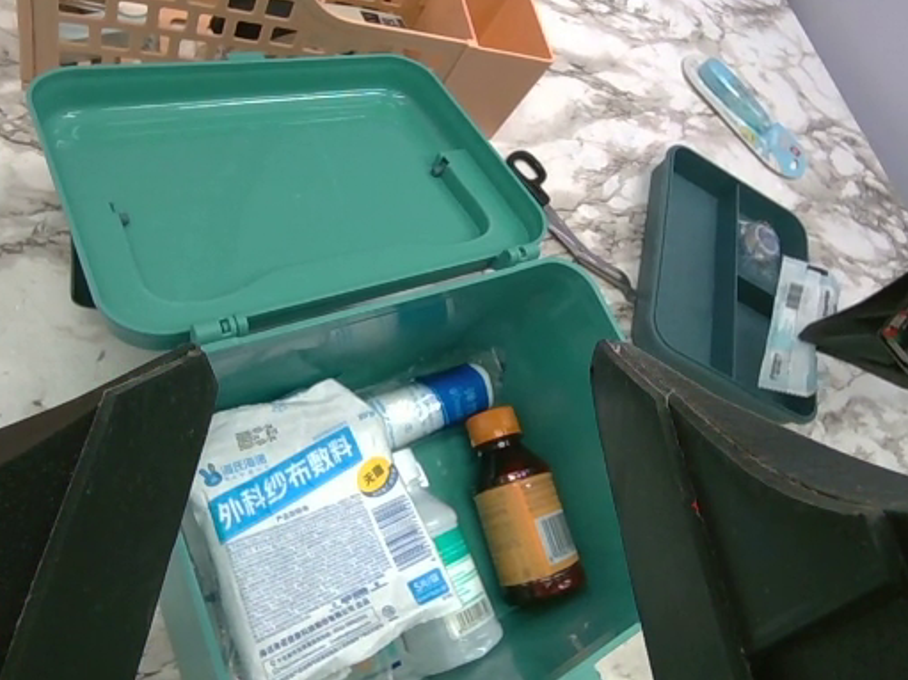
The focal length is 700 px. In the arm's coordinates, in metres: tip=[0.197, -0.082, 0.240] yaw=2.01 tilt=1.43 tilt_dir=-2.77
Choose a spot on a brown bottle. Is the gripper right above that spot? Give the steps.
Brown bottle: pixel (521, 517)
Going straight down, the gripper lands at: (251, 507)
Error right in the image ≈ 0.142 m
Error up in the image ≈ 0.014 m
Image right, in the arm's axes = (cos(yaw), sin(yaw)) = (cos(2.01), sin(2.01)) = (-0.425, 0.905)
Image up, in the arm's axes = (-sin(yaw), cos(yaw)) = (-0.905, -0.425)
Move = error right * image right + error up * image up = 0.142 * (-0.425, 0.905) + 0.014 * (-0.905, -0.425) = (-0.073, 0.123) m
New position = tip + move = (0.197, -0.082) + (-0.073, 0.123) = (0.124, 0.041) m
Length of the move = sqrt((-0.073)^2 + 0.123^2) = 0.143 m
Lined up (within 0.02 m)? 0.143 >= 0.02, so no
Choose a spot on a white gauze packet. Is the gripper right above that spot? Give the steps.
White gauze packet: pixel (306, 529)
Going straight down, the gripper lands at: (251, 507)
Error right in the image ≈ 0.023 m
Error up in the image ≈ -0.006 m
Image right, in the arm's axes = (cos(yaw), sin(yaw)) = (cos(2.01), sin(2.01)) = (-0.425, 0.905)
Image up, in the arm's axes = (-sin(yaw), cos(yaw)) = (-0.905, -0.425)
Move = error right * image right + error up * image up = 0.023 * (-0.425, 0.905) + (-0.006) * (-0.905, -0.425) = (-0.004, 0.023) m
New position = tip + move = (0.197, -0.082) + (-0.004, 0.023) = (0.193, -0.059) m
Length of the move = sqrt((-0.004)^2 + 0.023^2) = 0.023 m
Lined up (within 0.02 m)? 0.023 >= 0.02, so no
